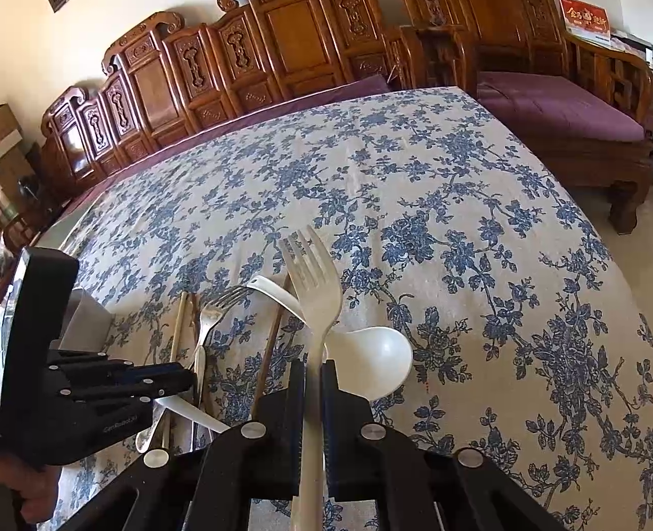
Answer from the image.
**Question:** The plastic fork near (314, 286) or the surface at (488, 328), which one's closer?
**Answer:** plastic fork near (314, 286)

